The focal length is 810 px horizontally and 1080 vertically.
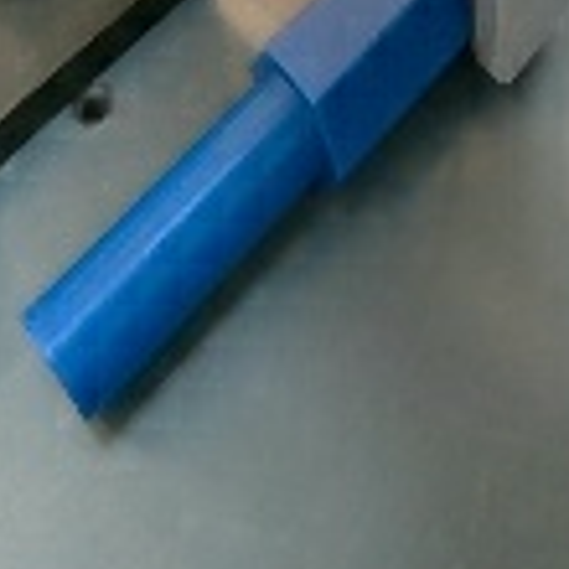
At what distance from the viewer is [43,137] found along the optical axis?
5.82 inches

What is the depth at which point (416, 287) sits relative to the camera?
13.0 centimetres

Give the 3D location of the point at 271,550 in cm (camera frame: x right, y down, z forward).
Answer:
(-0.1, 2.8, 11.9)

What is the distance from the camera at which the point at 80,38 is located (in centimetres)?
14.6

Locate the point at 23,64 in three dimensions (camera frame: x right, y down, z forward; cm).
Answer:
(-4.5, -2.9, 14.5)

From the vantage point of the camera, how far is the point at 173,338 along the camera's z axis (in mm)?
133

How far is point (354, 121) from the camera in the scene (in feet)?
0.413

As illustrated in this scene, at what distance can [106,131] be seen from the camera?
0.482 ft

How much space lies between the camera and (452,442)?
121mm

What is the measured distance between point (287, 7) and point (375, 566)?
0.260 feet

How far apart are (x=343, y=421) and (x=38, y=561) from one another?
44mm

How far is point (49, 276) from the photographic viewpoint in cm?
13.8

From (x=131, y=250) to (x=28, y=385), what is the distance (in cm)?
2.3

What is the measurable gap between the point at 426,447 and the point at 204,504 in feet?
0.106

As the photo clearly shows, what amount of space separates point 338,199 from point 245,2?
3.9 cm

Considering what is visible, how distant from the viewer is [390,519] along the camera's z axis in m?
0.118

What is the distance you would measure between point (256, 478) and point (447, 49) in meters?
0.062

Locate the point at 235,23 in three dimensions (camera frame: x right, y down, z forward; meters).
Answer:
(-0.009, -0.037, 0.153)

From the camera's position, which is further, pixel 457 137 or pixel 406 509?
pixel 457 137

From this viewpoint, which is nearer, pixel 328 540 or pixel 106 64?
pixel 328 540
